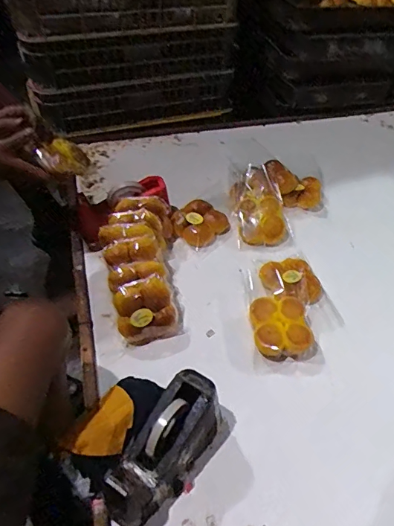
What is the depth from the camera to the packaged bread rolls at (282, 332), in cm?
78.4
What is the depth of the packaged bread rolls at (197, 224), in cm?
96.8
